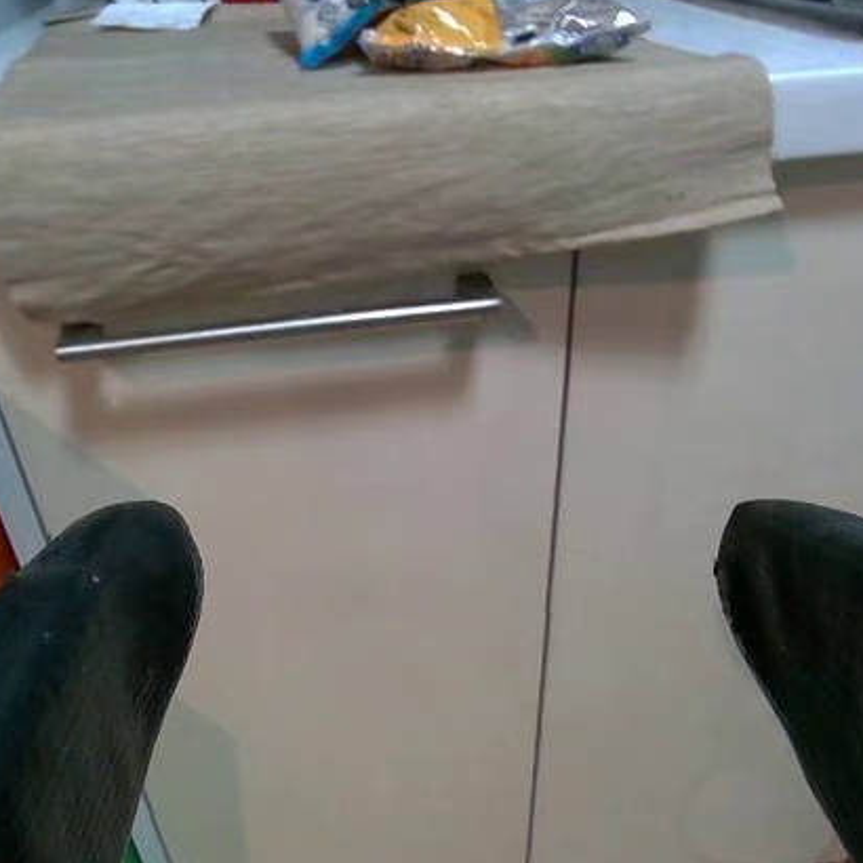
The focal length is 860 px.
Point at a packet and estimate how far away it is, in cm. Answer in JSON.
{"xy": [523, 22], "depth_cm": 38.5}
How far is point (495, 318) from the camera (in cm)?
42.3
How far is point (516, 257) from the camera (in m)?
0.405
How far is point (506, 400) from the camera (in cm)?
45.4
